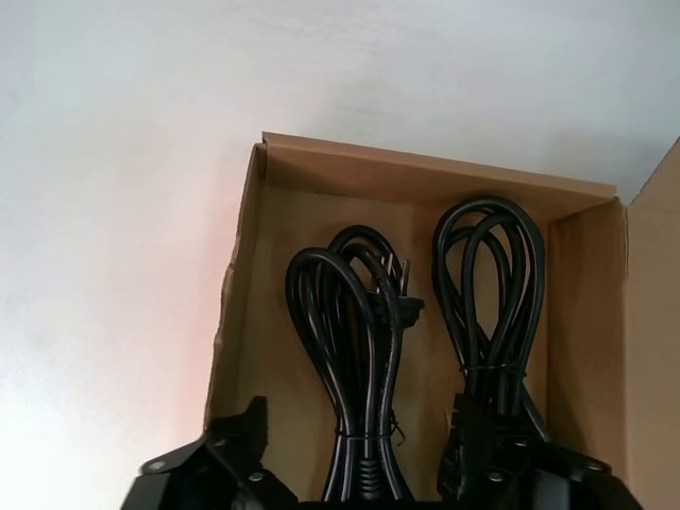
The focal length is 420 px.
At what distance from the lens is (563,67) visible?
0.266 metres

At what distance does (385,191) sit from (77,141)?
6.12 inches

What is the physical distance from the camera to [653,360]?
18.2cm

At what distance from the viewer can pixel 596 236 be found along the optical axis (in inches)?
8.24

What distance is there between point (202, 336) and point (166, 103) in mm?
122

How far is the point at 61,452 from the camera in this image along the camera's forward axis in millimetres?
181

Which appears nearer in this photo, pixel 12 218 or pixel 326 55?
pixel 12 218

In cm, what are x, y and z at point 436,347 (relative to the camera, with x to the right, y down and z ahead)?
(4.9, 4.7, 21.5)

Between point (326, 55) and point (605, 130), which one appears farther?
point (605, 130)

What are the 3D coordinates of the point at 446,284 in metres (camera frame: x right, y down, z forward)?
(0.052, 0.014, 0.206)

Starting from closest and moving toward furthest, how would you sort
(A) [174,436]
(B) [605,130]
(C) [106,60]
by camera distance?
(A) [174,436] → (C) [106,60] → (B) [605,130]

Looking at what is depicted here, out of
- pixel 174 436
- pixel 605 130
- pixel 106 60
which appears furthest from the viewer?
pixel 605 130

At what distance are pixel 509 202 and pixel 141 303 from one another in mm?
183

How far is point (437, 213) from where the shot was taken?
0.748ft

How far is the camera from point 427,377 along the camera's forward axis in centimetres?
21.2

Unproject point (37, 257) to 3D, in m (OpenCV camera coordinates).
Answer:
(-0.142, 0.000, 0.192)

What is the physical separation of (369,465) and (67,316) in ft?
0.496

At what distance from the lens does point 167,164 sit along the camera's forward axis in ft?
0.690

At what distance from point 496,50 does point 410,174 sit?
13.1 cm

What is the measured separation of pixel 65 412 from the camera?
0.184 m

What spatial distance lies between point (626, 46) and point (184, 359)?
0.336 m

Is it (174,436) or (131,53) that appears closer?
(174,436)

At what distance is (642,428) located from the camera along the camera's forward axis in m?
0.176
